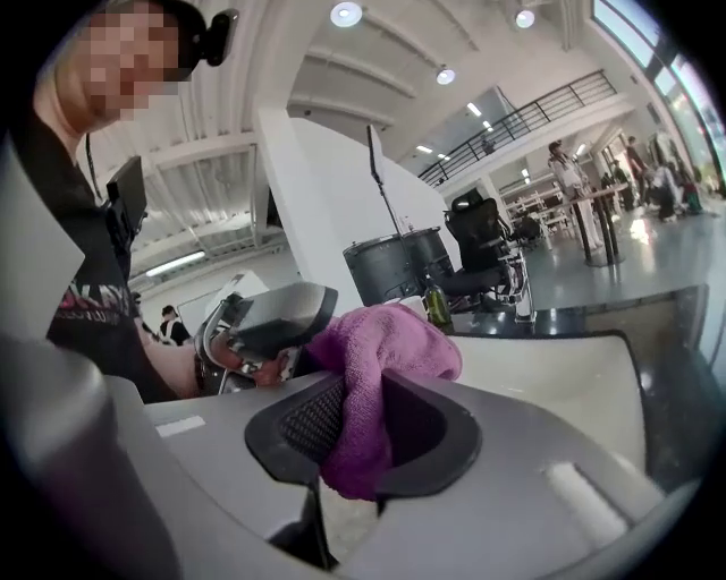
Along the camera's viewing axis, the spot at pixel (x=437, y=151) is 4.40 m out.
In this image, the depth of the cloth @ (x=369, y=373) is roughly 0.10 m.
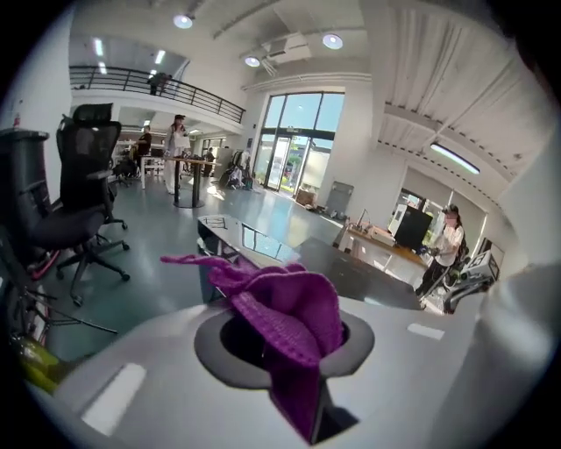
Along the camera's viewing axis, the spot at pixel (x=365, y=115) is 2.76 m out.
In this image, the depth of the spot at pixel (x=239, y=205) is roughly 2.60 m.
